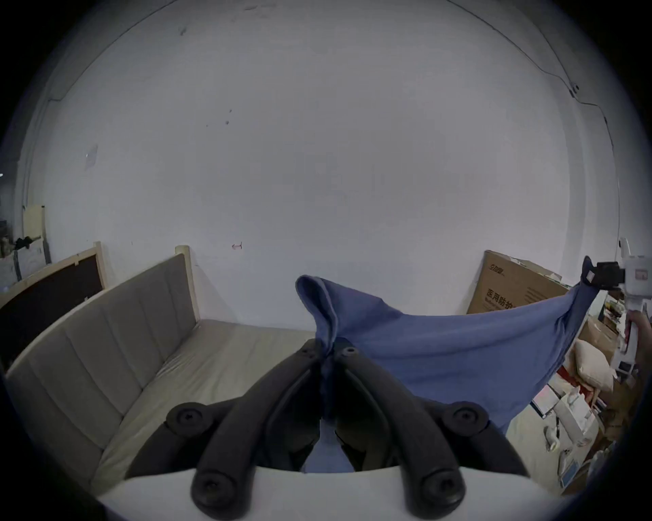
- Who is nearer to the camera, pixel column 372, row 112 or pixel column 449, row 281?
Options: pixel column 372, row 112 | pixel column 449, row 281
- pixel column 372, row 112
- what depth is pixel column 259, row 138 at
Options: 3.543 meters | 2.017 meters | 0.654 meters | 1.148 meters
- 0.654 meters
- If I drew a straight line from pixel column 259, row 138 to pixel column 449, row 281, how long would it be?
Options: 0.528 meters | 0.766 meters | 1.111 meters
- 1.111 meters
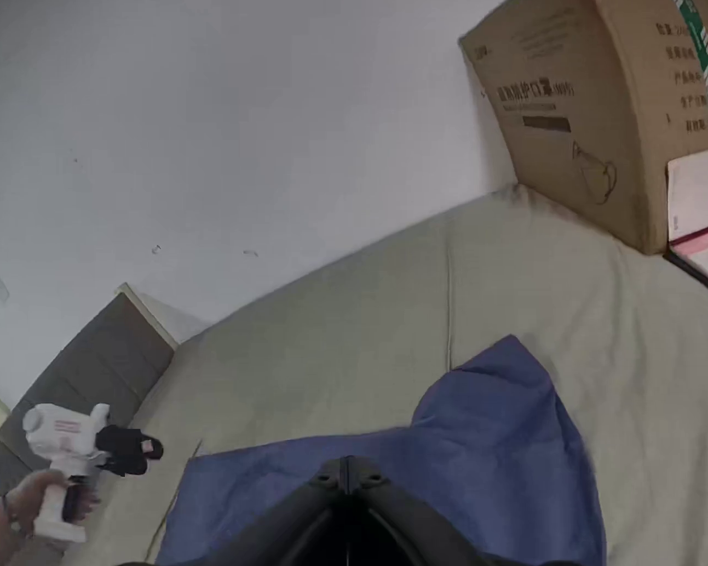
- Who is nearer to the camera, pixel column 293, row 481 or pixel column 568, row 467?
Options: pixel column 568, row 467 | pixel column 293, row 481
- pixel column 568, row 467
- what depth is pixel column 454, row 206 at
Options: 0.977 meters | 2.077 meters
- 0.977 meters
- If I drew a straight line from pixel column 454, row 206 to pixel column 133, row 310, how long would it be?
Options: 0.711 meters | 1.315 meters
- 1.315 meters
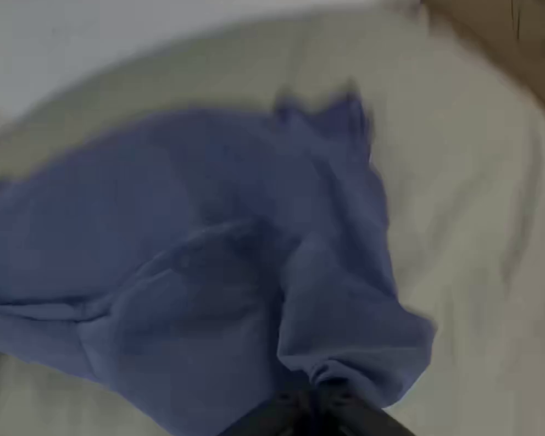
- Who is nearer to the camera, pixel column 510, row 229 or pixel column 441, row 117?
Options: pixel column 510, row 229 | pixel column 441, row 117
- pixel column 510, row 229
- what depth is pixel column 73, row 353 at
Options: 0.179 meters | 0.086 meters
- 0.179 meters
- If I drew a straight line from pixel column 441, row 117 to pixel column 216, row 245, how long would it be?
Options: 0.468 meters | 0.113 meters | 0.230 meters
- 0.230 meters
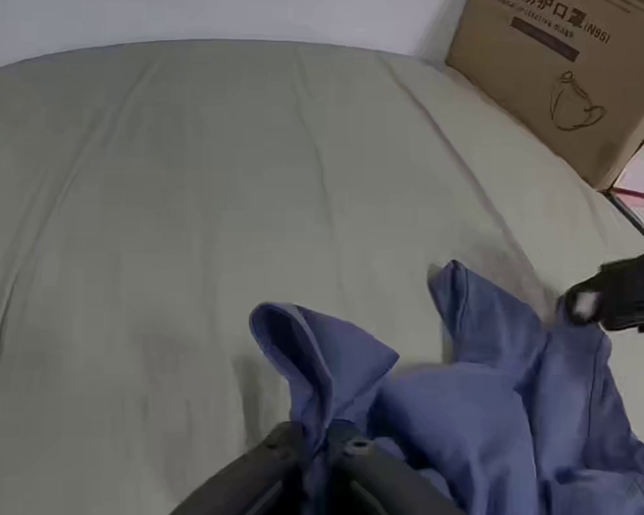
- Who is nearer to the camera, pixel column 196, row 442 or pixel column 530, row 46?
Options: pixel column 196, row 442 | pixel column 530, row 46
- pixel column 196, row 442
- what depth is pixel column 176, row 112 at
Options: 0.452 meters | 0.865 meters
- 0.452 meters
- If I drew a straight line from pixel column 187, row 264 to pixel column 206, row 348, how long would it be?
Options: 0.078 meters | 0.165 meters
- 0.078 meters
